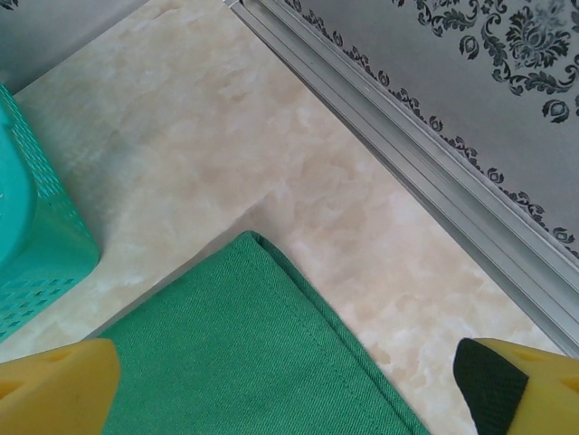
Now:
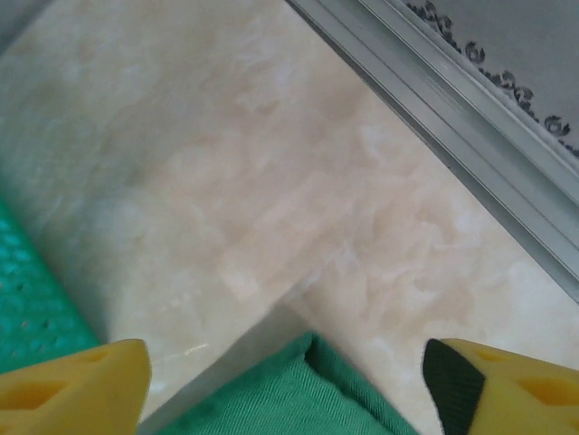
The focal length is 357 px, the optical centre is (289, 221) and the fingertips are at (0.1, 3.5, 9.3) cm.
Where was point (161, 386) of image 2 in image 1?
[140, 280]
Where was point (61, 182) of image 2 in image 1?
[88, 141]
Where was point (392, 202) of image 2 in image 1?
[315, 154]
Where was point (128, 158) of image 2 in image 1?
[139, 126]
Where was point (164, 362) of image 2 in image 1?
[144, 264]
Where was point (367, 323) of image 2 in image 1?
[294, 231]
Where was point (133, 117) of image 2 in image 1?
[148, 100]
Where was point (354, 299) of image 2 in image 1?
[285, 216]
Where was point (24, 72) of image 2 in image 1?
[75, 73]
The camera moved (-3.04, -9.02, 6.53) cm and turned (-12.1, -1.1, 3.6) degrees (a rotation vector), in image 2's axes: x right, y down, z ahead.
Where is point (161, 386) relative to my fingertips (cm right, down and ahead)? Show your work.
Match in image 1: (140, 280)
Lens distortion: small
Without the rotation = (140, 280) rotated by (12.1, 1.1, -3.6) degrees = (152, 213)
Parallax in y = 213 - 386 = -173 px
Pixels from centre = 213 - 221 = -8 px
Depth = (focal length * move down - pixels from centre * move ahead) / parallax = (357 * (-9.02) - (-8) * 6.53) / (-173) = (-3220.14 - (-52.24)) / (-173) = -3167.9 / (-173) = 18.3 cm
Right of the camera = (x - centre x) * depth / focal length = (161 - 289) * 18.3 / 357 = -6.6 cm
Down from the camera = (y - centre y) * depth / focal length = (386 - 221) * 18.3 / 357 = 8.5 cm
From the fingertips = (right, down, depth) - fingertips = (-6.6, 8.5, 18.3) - (0.1, 3.5, 9.3) = (-6.7, 5.0, 9.0) cm
Would the fingertips close on that exact spot? no
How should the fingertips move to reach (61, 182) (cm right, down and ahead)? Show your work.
Match in image 1: (88, 141)
Lens distortion: small
Without the rotation = (88, 141) rotated by (12.1, 1.1, -3.6) degrees = (76, 72)
Parallax in y = 72 - 182 = -110 px
Pixels from centre = 72 - 221 = -149 px
Depth = (focal length * move down - pixels from centre * move ahead) / parallax = (357 * (-9.02) - (-149) * 6.53) / (-110) = (-3220.14 - (-972.97)) / (-110) = -2247.17 / (-110) = 20.4 cm
Right of the camera = (x - centre x) * depth / focal length = (61 - 289) * 20.4 / 357 = -13.0 cm
Down from the camera = (y - centre y) * depth / focal length = (182 - 221) * 20.4 / 357 = -2.2 cm
From the fingertips = (right, down, depth) - fingertips = (-13.0, -2.2, 20.4) - (0.1, 3.5, 9.3) = (-13.1, -5.7, 11.1) cm
Would the fingertips close on that exact spot? no
